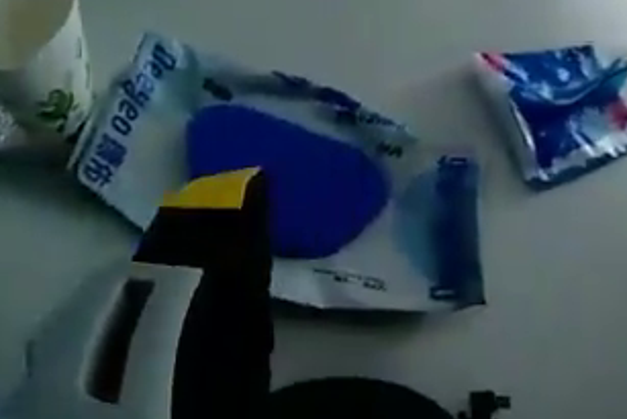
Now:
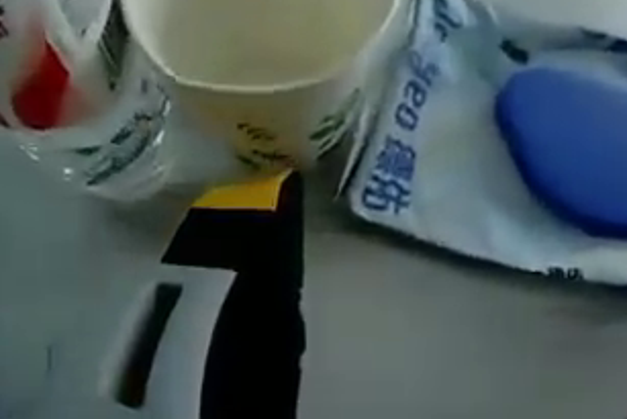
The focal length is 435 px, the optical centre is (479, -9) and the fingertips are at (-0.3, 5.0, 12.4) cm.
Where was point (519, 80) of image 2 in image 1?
[212, 112]
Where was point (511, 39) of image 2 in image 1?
[213, 80]
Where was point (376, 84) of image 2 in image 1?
[101, 99]
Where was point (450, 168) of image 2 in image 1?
[146, 167]
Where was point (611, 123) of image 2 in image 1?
[282, 156]
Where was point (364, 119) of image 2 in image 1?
[91, 121]
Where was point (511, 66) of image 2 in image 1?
[211, 101]
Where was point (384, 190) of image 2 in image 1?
[99, 170]
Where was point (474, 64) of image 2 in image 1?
[180, 96]
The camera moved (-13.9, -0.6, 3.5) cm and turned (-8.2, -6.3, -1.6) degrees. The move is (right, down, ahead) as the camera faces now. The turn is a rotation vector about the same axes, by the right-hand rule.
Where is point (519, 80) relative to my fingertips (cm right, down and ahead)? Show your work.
Same point in image 1: (212, 112)
Lens distortion: too large to triangulate
Depth by eye ≈ 18.2 cm
Right of the camera = (x - centre x) × depth / focal length = (519 - 479) × 18.2 / 435 = 1.7 cm
Down from the camera = (y - centre y) × depth / focal length = (80 - (-9)) × 18.2 / 435 = 3.7 cm
From the fingertips = (right, down, depth) - fingertips = (1.7, 3.7, 18.2) - (-0.3, 5.0, 12.4) = (2.0, -1.3, 5.8) cm
Between the fingers? no
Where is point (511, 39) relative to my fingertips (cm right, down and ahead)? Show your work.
Same point in image 1: (213, 80)
Lens distortion: too large to triangulate
Depth by eye ≈ 19.4 cm
Right of the camera = (x - centre x) × depth / focal length = (511 - 479) × 19.4 / 435 = 1.4 cm
Down from the camera = (y - centre y) × depth / focal length = (39 - (-9)) × 19.4 / 435 = 2.1 cm
From the fingertips = (right, down, depth) - fingertips = (1.4, 2.1, 19.4) - (-0.3, 5.0, 12.4) = (1.7, -2.9, 7.0) cm
Between the fingers? no
